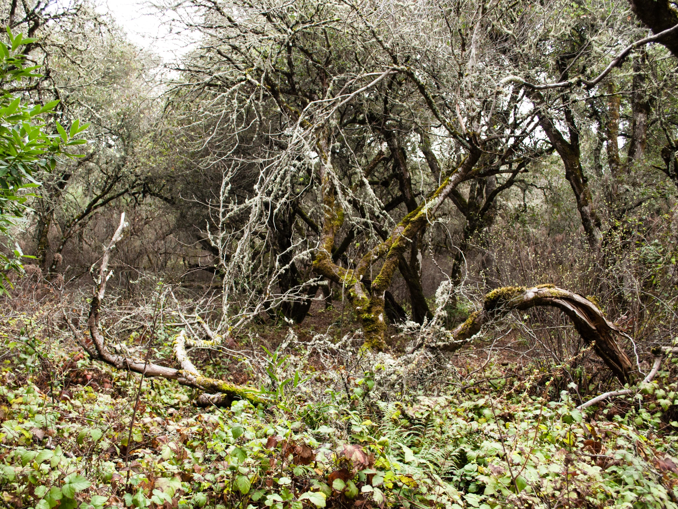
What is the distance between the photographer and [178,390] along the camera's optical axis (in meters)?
4.15

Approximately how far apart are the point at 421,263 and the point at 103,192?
28.2 feet

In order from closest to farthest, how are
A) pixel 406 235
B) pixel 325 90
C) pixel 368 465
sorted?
pixel 368 465, pixel 406 235, pixel 325 90

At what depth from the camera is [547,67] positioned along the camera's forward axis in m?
7.68

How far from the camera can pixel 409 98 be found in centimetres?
736

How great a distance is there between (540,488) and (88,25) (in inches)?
404

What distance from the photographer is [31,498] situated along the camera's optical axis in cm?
189

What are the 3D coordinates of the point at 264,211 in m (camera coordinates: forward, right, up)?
(5.78, -1.05, 0.60)

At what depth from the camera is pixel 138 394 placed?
1966mm

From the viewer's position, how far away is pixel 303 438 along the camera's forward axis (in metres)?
2.26

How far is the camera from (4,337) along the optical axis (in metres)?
3.59

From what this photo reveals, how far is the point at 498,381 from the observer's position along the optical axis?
15.1ft

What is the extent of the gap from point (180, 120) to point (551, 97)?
23.0 feet

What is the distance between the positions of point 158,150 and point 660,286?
30.3 ft

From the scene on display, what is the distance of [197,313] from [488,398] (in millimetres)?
3568

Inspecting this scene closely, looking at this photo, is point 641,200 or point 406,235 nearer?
point 406,235

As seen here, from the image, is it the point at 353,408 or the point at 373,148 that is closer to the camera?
the point at 353,408

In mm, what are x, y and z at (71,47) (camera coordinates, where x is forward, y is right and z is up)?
(7431, -4926, 3817)

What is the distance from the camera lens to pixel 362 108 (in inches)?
304

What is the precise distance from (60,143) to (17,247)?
61 cm

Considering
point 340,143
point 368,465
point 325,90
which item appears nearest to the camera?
point 368,465

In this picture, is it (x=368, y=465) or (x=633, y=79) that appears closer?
(x=368, y=465)

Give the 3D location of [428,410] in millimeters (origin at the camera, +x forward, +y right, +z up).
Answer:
(3043, 653, -1140)
